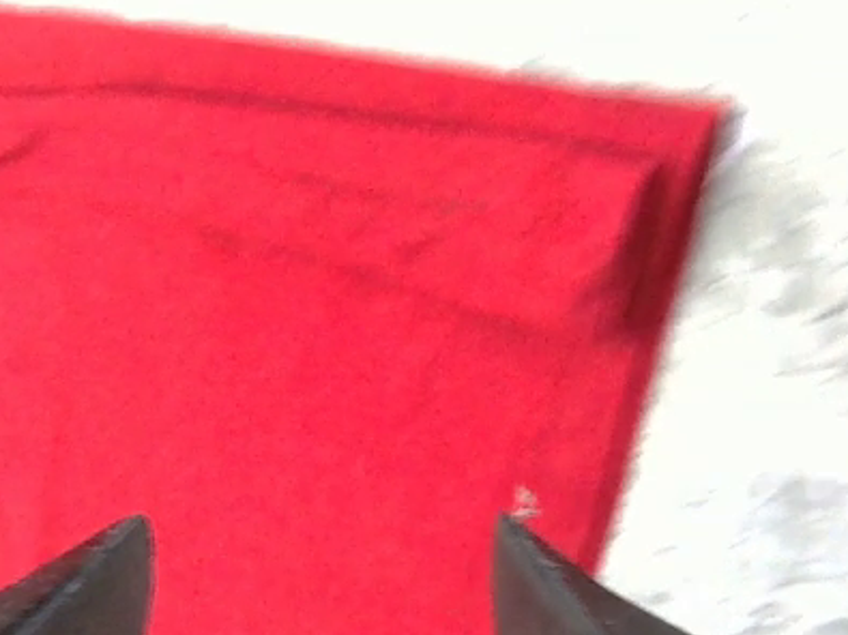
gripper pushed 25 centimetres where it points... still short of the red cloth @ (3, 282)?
no
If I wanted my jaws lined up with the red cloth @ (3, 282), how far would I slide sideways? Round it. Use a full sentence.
The left/right displacement of the red cloth @ (3, 282) relative to the tool tip is 13 centimetres to the left.
